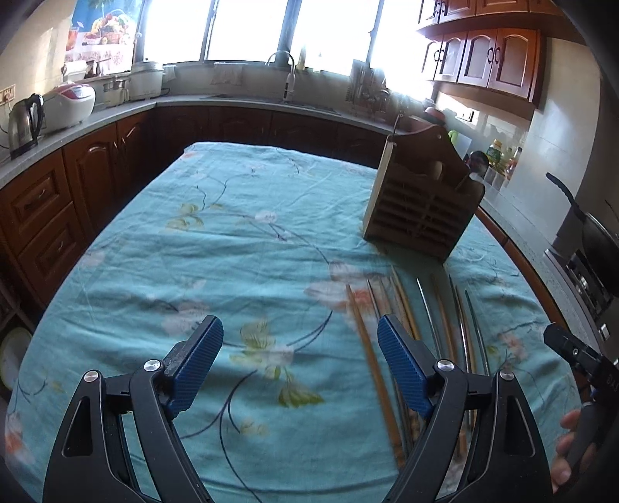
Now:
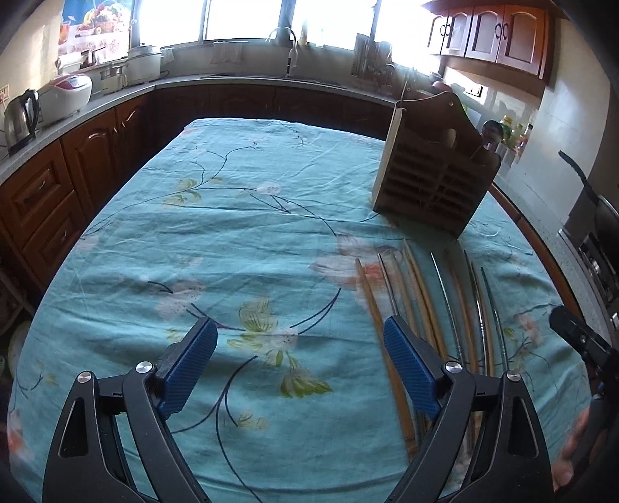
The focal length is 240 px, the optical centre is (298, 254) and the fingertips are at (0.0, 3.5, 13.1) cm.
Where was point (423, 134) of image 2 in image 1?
[412, 168]
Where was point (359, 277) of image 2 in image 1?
[349, 301]
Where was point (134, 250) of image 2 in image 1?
[140, 269]
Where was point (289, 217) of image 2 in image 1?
[285, 245]
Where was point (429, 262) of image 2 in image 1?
[415, 286]
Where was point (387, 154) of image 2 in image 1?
[378, 186]
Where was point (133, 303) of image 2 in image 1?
[140, 319]
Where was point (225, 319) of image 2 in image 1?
[227, 336]
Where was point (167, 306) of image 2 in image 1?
[173, 324]
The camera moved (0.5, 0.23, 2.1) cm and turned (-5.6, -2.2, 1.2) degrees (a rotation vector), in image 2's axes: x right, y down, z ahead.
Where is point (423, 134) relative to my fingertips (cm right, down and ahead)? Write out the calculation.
Match in image 1: (412, 168)
Lens distortion: too large to triangulate
Estimated depth ~ 24.1 cm
Right of the camera ~ 15.7 cm
Down from the camera ~ -14.9 cm
Offset = (right, down, depth) - fingertips = (15.7, -14.9, 24.1) - (0.0, 3.5, 13.1) = (15.7, -18.4, 11.0) cm
If I closed now, would that point be between the fingertips? no
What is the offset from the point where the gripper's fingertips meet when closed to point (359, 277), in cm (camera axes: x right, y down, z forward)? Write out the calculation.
Match in image 1: (349, 301)
Lens distortion: small
Corrected for the turn = (349, 301) rotated by (5.6, 2.2, -1.2) degrees = (359, 276)
Parallax in y = 276 - 277 = -1 px, too small to triangulate
Estimated depth ~ 21.3 cm
Right of the camera ~ 5.6 cm
Down from the camera ~ 2.1 cm
Offset = (right, down, depth) - fingertips = (5.6, 2.1, 21.3) - (0.0, 3.5, 13.1) = (5.6, -1.4, 8.2) cm
If I closed now, would that point be between the fingertips? no
